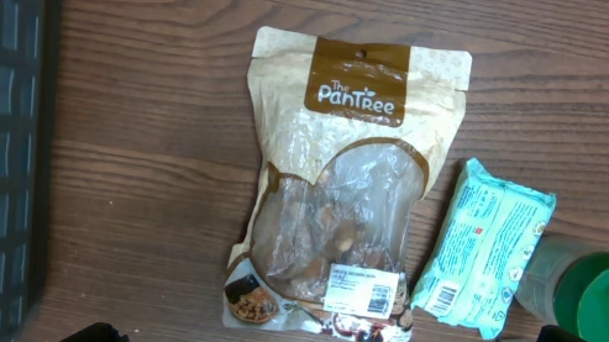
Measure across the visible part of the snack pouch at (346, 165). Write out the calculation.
Physical span ≈ 21.5 cm
Edge pixels: (326, 332), (362, 44)
Apparent span = sqrt((362 - 326)^2 + (332 - 44)^2) = 290 px
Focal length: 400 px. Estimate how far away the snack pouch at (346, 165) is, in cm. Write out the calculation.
Distance = focal length * physical span / apparent span = 400 * 21.5 / 290 = 29.7 cm
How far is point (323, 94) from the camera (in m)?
0.277
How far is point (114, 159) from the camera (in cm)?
30.5
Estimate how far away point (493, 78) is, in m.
0.308
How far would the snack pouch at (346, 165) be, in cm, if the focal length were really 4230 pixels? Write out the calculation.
Distance = focal length * physical span / apparent span = 4230 * 21.5 / 290 = 313.6 cm
